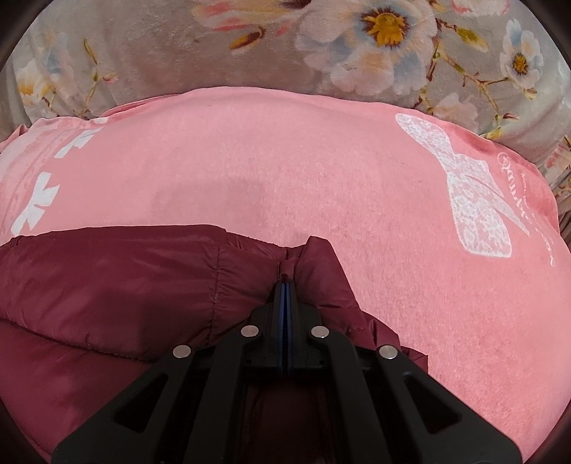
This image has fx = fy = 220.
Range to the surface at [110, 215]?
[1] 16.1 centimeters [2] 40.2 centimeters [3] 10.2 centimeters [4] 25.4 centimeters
[1]
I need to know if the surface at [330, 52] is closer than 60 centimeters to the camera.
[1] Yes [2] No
[1]
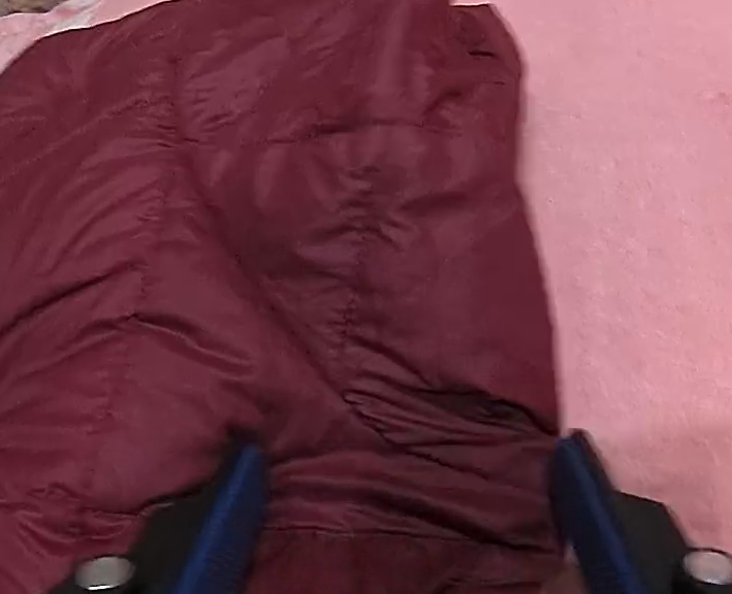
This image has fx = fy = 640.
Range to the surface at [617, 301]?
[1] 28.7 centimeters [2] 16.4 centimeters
[2]
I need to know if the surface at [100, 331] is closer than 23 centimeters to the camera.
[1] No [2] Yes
[2]
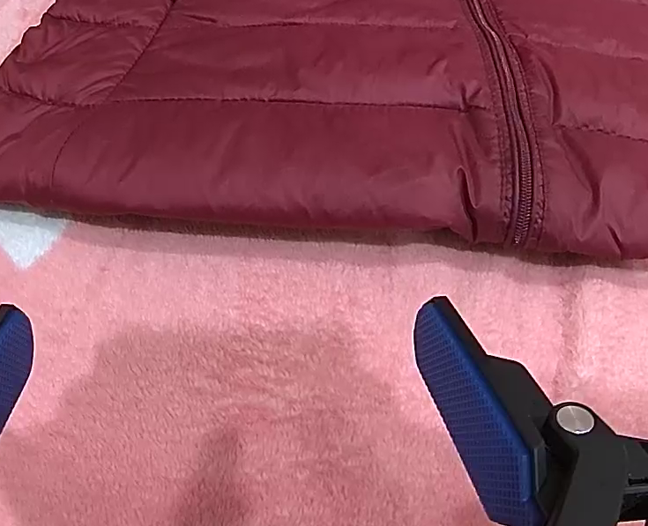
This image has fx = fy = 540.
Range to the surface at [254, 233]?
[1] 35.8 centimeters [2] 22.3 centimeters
[2]
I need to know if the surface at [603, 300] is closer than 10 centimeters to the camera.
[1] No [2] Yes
[1]
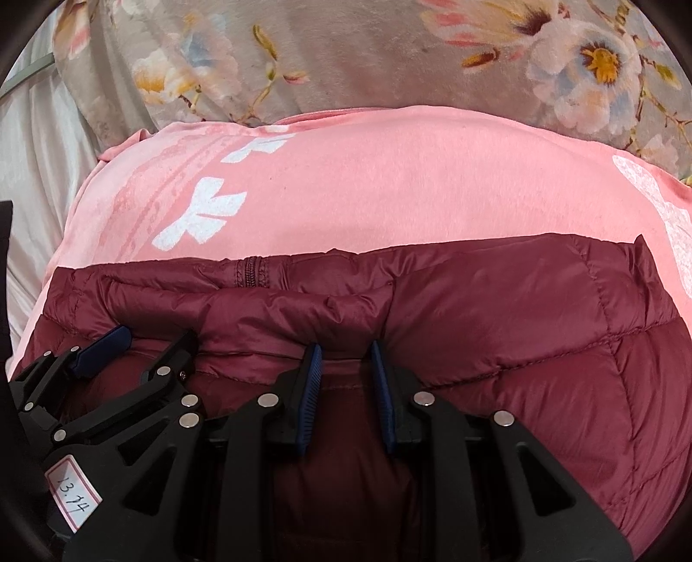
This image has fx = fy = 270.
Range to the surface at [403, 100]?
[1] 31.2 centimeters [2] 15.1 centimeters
[1]
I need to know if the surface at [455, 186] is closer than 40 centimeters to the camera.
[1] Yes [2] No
[1]
